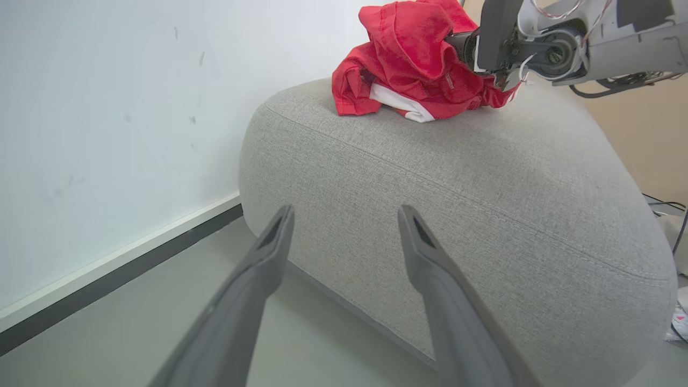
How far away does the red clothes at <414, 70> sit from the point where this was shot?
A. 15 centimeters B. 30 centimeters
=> B. 30 centimeters
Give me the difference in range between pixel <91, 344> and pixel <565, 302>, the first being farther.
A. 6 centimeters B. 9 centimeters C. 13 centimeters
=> C. 13 centimeters
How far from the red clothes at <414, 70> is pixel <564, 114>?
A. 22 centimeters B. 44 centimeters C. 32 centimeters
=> C. 32 centimeters
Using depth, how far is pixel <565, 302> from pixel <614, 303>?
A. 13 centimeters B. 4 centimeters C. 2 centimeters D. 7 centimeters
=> B. 4 centimeters
